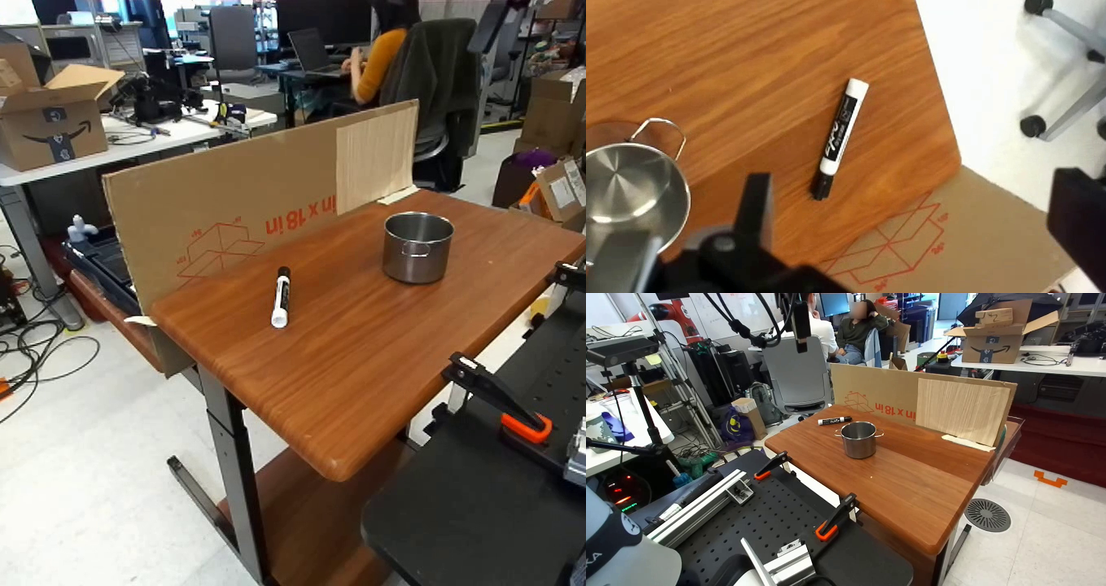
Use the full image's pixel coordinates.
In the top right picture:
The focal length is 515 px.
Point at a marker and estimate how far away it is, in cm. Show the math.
Position in the image: (839, 138)
Edges: (815, 200), (860, 79)
Size in pixels = sqrt((860 - 815)^2 + (200 - 79)^2) = 129 px
Real size ≈ 12.3 cm
Depth = focal length * real size / size in pixels = 515 * 12.3 / 129 = 49.1 cm
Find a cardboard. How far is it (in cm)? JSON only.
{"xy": [979, 244], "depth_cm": 50.0}
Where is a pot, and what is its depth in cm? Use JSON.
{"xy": [617, 199], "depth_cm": 42.3}
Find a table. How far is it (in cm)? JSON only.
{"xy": [727, 45], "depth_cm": 42.8}
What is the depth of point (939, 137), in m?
0.553
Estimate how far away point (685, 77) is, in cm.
42.3
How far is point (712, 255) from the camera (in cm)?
11.0
